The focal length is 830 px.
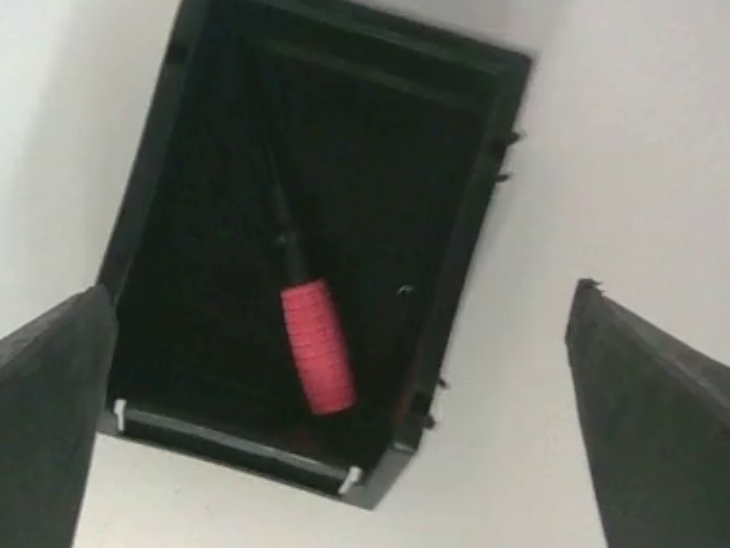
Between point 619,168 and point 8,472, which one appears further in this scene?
point 619,168

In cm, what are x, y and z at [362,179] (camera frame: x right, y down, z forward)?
(-0.1, -3.9, 33.6)

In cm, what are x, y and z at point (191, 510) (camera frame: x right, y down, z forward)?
(-7.5, 10.0, 36.0)

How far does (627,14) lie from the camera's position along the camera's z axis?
346 mm

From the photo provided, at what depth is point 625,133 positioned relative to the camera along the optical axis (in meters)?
0.35

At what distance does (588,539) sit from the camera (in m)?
0.37

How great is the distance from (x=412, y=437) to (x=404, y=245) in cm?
8.4

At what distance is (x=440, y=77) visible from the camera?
12.03 inches

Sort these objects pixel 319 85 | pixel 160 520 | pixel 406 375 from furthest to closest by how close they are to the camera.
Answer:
pixel 160 520
pixel 319 85
pixel 406 375

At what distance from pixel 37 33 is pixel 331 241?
0.487ft

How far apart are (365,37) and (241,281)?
11.4 centimetres

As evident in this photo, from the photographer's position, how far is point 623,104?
35.1 centimetres

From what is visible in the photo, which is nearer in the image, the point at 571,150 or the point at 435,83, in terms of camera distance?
the point at 435,83

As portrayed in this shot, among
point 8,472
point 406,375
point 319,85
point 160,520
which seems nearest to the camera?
point 8,472

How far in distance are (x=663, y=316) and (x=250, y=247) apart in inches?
7.09

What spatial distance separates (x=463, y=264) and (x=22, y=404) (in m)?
0.20

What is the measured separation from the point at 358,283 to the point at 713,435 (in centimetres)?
25.1

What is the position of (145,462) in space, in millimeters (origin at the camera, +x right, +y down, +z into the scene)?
(-94, 79, 356)

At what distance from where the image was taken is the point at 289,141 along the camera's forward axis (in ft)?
1.09

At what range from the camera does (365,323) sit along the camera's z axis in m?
0.34

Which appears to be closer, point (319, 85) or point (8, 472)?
point (8, 472)

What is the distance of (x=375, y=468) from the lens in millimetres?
306

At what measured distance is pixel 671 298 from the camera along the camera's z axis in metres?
0.36
